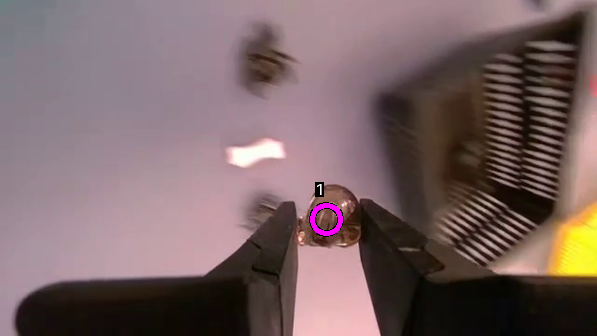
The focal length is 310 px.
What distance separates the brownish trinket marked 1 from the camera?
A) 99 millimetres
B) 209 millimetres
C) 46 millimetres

A)

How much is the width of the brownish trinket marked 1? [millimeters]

18 millimetres

